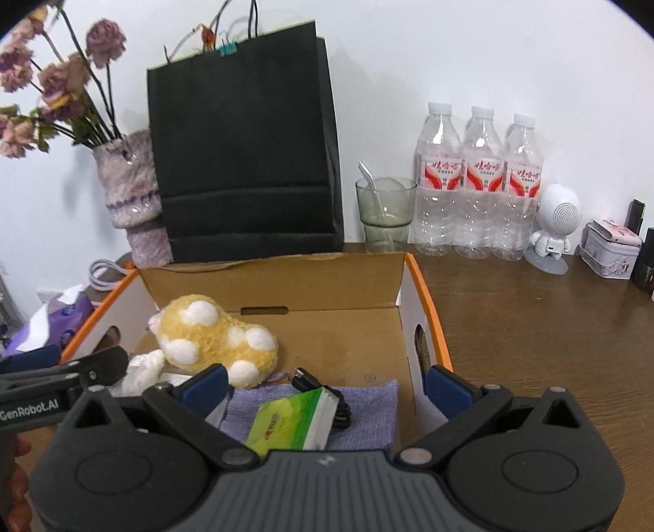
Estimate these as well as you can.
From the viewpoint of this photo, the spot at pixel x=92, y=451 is 4.5 cm away.
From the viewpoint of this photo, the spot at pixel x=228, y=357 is 22.4 cm away.
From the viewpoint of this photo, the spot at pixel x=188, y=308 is 21.1 cm away.
